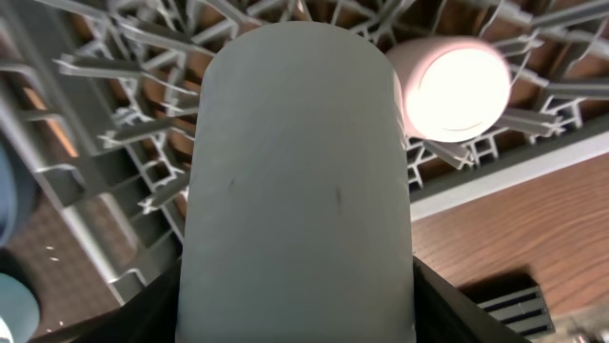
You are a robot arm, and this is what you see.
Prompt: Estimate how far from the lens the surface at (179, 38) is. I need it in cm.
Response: 25.6 centimeters

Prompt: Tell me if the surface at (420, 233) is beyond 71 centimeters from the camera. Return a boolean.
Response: False

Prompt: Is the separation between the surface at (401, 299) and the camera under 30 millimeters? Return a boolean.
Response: False

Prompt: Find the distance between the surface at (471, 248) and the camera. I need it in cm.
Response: 30.8 centimeters

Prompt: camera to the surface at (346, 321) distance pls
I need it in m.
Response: 0.064 meters

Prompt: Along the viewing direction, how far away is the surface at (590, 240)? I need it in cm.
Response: 29.5 centimeters

